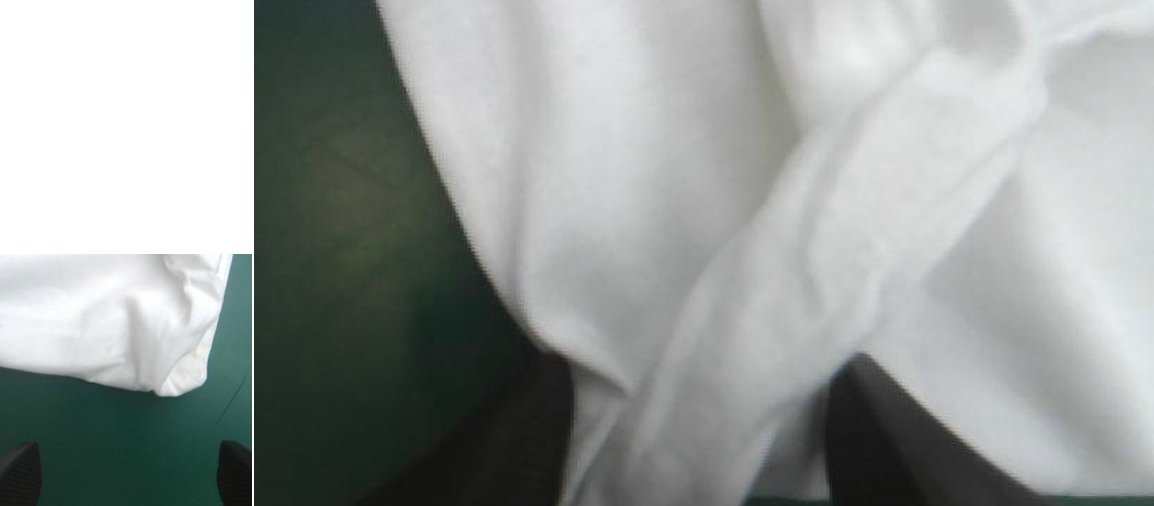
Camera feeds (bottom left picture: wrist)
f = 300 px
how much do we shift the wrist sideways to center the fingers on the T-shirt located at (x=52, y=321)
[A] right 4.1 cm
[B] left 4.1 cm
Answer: [B] left 4.1 cm
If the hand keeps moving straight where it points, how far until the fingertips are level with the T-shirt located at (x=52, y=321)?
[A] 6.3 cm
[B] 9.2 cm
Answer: [A] 6.3 cm
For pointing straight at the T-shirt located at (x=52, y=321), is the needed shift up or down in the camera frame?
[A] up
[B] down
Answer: [A] up
